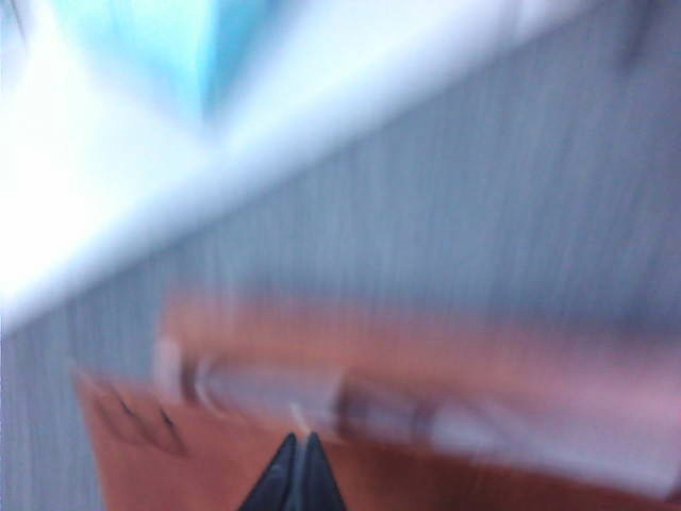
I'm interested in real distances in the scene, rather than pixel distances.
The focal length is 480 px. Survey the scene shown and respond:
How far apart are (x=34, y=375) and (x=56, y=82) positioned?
0.600 feet

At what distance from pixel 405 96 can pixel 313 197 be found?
0.183ft

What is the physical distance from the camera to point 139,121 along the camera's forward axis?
0.888ft

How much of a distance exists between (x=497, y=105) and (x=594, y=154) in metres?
0.038

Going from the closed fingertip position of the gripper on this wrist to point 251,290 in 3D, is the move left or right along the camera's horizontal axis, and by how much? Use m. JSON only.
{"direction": "left", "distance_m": 0.030}

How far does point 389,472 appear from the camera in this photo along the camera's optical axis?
15.9cm

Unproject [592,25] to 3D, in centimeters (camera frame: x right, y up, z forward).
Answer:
(8.8, 8.2, 17.4)

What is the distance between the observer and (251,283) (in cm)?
20.0

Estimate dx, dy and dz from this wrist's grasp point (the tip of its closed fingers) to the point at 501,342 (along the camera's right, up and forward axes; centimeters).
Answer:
(6.0, 0.8, 6.5)

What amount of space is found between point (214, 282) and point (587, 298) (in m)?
0.142

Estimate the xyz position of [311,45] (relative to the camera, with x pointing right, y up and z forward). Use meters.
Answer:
(-0.018, 0.107, 0.248)

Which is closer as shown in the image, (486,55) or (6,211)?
(486,55)

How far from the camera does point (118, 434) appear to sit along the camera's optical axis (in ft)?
0.658

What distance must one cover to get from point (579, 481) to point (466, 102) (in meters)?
0.133

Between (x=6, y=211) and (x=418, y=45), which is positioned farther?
(x=6, y=211)

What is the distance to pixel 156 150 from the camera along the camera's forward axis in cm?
26.2

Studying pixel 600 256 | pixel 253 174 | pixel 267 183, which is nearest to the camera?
pixel 600 256

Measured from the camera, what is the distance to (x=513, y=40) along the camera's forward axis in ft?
0.605

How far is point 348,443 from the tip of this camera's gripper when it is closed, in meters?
0.074

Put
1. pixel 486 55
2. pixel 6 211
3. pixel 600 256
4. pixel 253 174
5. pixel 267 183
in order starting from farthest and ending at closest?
pixel 6 211 > pixel 253 174 > pixel 267 183 > pixel 486 55 > pixel 600 256

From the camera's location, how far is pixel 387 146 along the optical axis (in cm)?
19.2

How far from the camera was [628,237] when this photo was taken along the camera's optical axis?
0.154 m

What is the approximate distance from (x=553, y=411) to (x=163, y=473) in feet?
0.472

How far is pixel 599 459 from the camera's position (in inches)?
5.58

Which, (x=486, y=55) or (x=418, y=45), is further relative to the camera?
(x=418, y=45)

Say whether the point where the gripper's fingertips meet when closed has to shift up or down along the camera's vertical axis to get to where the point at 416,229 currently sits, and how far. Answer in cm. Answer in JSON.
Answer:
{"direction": "up", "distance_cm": 4.6}

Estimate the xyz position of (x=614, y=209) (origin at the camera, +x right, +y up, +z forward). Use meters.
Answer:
(0.087, 0.015, 0.158)
